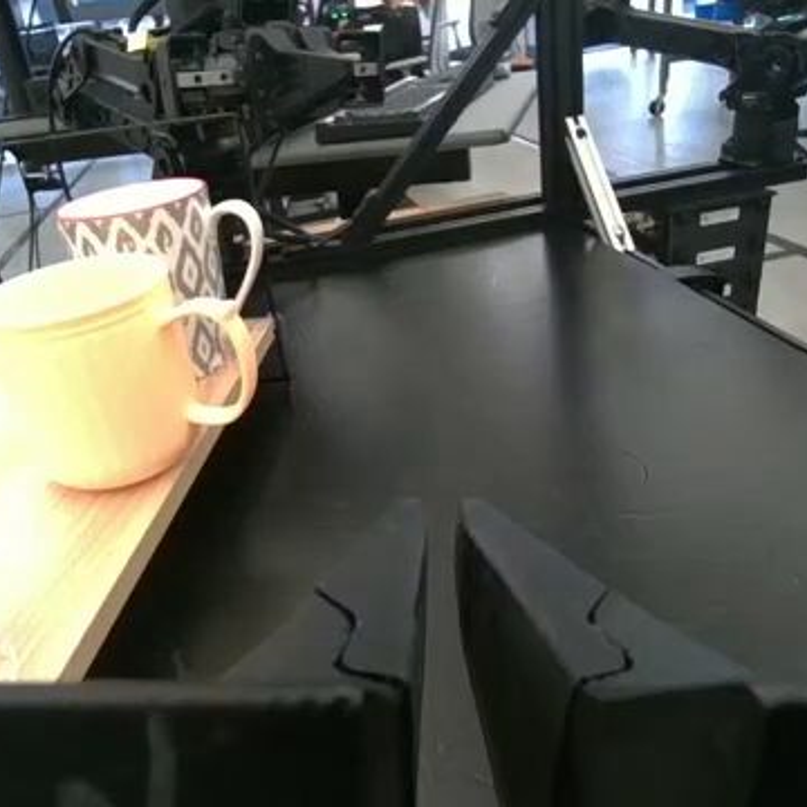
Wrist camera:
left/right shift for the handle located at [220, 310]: 7.5 centimeters to the left
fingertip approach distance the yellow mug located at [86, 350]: 18.6 centimeters
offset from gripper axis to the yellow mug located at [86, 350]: 12.7 centimeters to the left and 2.1 centimeters down
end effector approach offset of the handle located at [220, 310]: 20.7 centimeters
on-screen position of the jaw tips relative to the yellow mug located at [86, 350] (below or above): below
